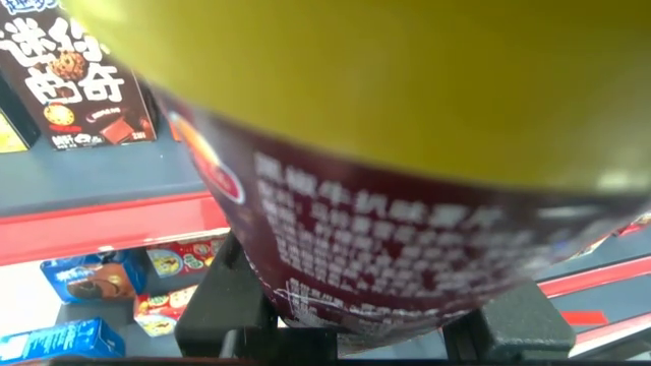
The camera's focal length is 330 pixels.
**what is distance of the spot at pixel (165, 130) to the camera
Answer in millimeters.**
342 millimeters

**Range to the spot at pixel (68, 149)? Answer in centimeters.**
31.0 centimeters

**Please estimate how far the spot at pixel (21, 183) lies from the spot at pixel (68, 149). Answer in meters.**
0.046 meters

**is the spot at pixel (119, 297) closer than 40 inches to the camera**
Yes

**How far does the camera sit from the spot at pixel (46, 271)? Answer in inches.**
21.0 inches

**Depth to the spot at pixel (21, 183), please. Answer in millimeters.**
280 millimeters

